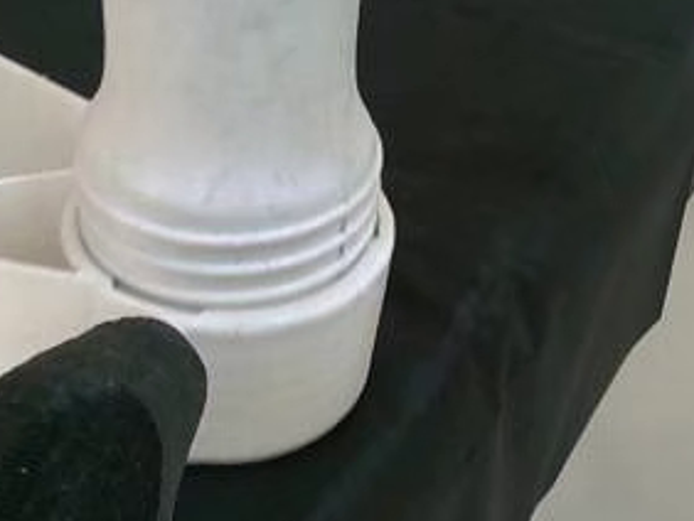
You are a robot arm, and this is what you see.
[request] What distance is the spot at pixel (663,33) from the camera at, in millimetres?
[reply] I'd estimate 359 mm.
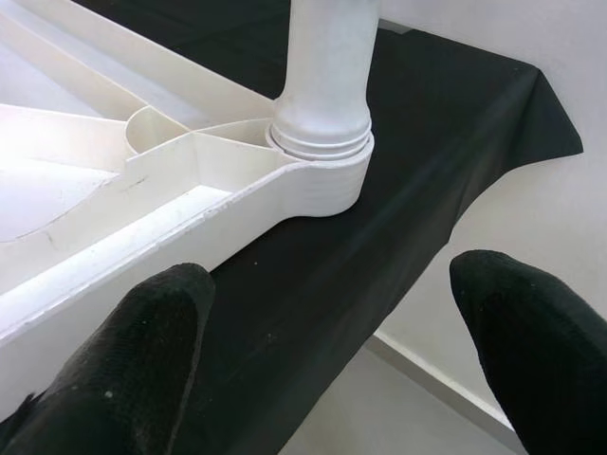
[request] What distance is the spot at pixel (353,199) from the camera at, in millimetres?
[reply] I'd estimate 223 mm.
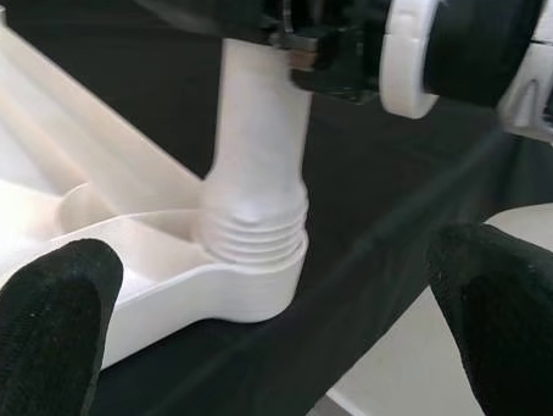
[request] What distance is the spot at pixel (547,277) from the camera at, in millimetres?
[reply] I'd estimate 75 mm.
